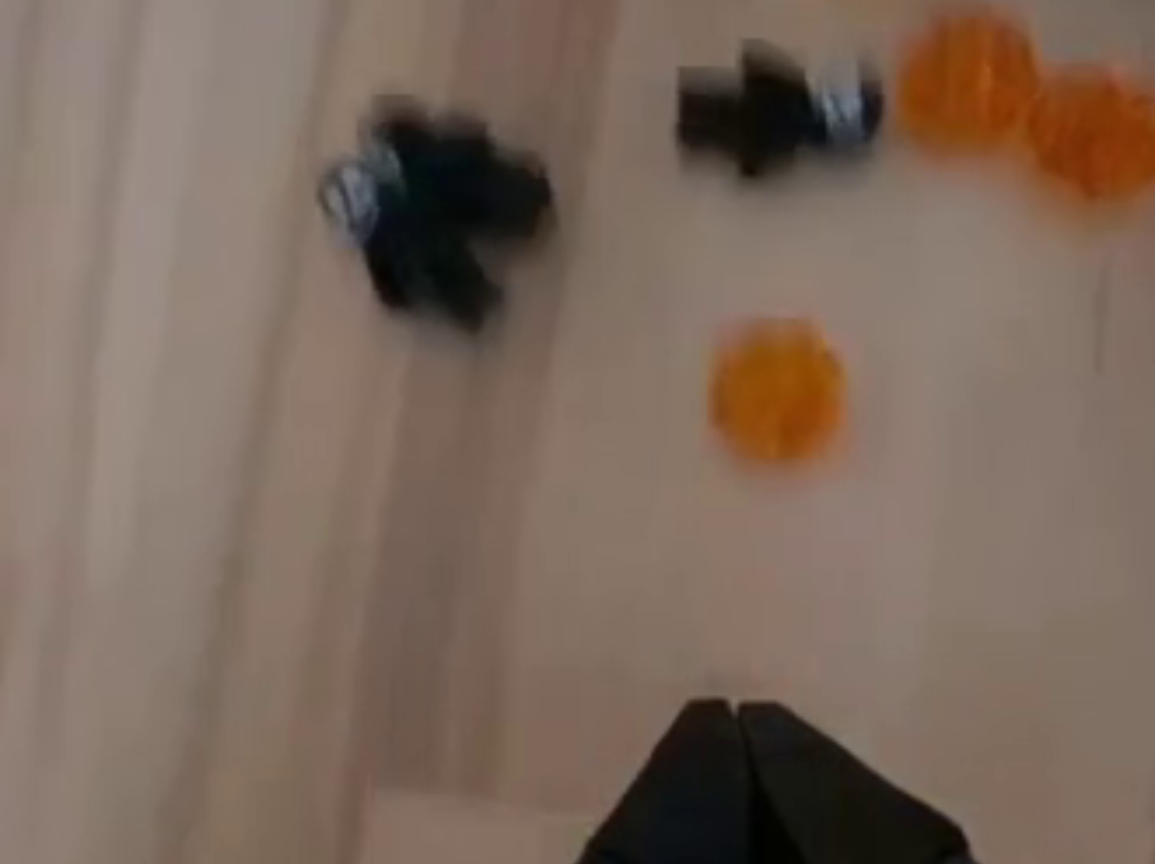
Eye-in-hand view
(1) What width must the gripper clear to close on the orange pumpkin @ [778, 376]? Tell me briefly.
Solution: Looks like 22 mm.
